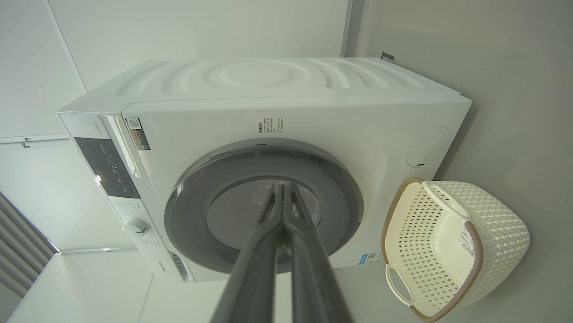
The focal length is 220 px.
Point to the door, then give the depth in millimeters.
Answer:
(192, 224), 463 millimeters

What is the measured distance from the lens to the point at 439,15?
1.767ft

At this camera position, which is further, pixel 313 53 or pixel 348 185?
pixel 313 53

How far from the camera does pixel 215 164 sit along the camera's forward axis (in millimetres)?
386

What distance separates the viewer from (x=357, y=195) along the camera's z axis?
48.9 cm

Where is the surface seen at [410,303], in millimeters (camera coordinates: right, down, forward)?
(283, 322, 485)

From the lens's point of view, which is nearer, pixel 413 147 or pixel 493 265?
pixel 493 265

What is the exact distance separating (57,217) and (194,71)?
126.6 centimetres

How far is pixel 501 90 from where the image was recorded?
1.330 feet

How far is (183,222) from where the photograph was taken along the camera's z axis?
0.45m

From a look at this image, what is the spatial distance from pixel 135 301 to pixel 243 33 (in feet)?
4.64

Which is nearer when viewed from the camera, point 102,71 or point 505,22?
point 505,22

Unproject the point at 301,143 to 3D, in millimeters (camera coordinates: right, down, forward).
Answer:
(29, -32, 403)

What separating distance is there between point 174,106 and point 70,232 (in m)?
1.40

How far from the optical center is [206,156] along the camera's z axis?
0.41m

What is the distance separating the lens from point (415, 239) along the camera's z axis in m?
0.60

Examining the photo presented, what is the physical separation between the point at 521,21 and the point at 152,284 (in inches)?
67.76

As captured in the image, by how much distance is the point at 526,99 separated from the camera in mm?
365
